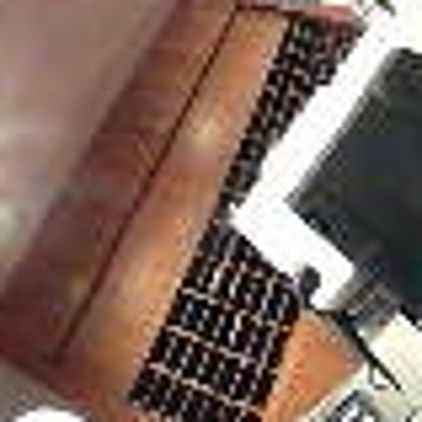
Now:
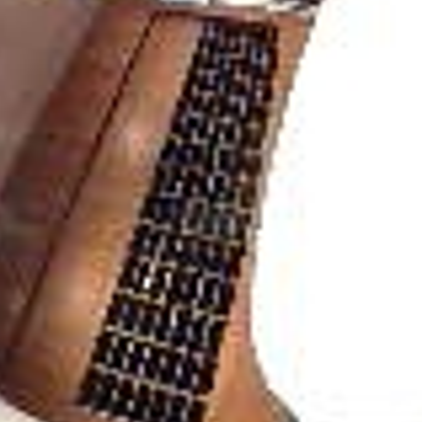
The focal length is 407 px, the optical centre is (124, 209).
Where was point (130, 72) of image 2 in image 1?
[211, 64]
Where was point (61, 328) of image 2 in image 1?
[120, 323]
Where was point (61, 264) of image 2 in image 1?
[125, 257]
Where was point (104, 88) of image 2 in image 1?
[182, 79]
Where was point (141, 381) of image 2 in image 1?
[197, 385]
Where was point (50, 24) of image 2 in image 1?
[130, 11]
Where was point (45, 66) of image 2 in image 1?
[122, 54]
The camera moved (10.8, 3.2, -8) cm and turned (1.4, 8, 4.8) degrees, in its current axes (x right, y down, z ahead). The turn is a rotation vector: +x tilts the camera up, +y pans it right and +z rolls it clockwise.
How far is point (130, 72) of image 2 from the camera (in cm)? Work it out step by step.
Match in image 1: (211, 64)
Lens distortion: too large to triangulate
Depth ≈ 382.7 cm
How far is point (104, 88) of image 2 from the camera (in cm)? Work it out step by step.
Match in image 1: (182, 79)
Lens distortion: too large to triangulate
Depth ≈ 376.8 cm
